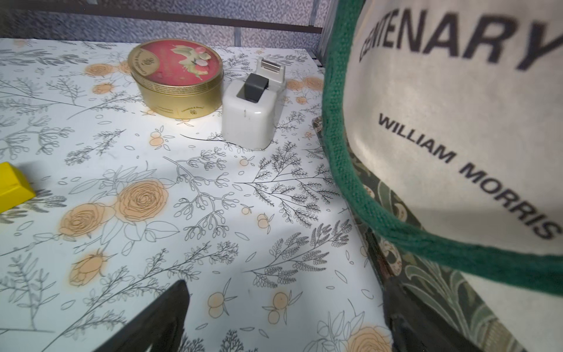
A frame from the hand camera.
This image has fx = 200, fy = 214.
Please tell me the depth of the cream canvas tote bag at (x=457, y=122) as seen from the camera. Give it in inches. Tell me briefly. -> Close to 3.3 inches.
From pixel (x=232, y=245), how far is pixel (x=155, y=336), in inches? Tell me briefly. -> Estimated: 3.8 inches.
Tell me the distance from the viewpoint to pixel (x=261, y=259). Give it in inches. Tell me briefly. -> 6.7 inches from the camera.
Out of pixel (x=155, y=336) and pixel (x=309, y=268), which one is the farther away? Answer in a sentence. -> Pixel (x=309, y=268) is deeper.
Find the distance between pixel (x=279, y=293) and the cream canvas tote bag at (x=457, y=122). Give it in inches. Tell me briefly. -> 6.0 inches
I'm trying to tell which is farther from the camera, pixel (x=176, y=286) or pixel (x=232, y=245). Tell me briefly. -> pixel (x=232, y=245)
